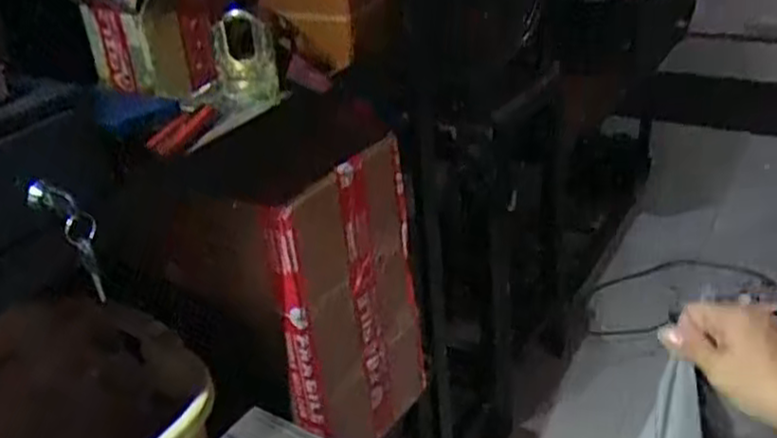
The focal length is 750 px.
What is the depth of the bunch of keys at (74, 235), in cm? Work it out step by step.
Opposite edges: (26, 189), (106, 296)
Real size ≈ 8.8 cm
Apparent size = √((106 - 26)² + (296 - 189)²) = 134 px
Distance from the camera = focal length × real size / apparent size = 750 × 8.8 / 134 = 49.3 cm
